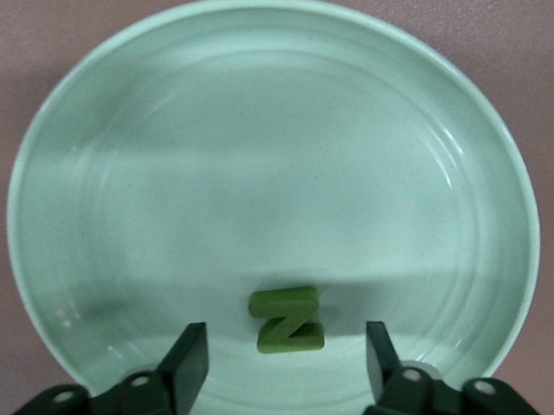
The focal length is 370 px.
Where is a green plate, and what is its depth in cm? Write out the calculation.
Position in the image: (289, 141)
Opposite edges: (8, 213), (537, 213)
Apparent size = 537 − 8 = 529 px
Real size ≈ 18.6 cm
Depth = focal length × real size / apparent size = 370 × 18.6 / 529 = 13.0 cm
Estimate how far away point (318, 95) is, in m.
0.14
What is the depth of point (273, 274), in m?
0.17
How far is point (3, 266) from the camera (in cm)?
16.9
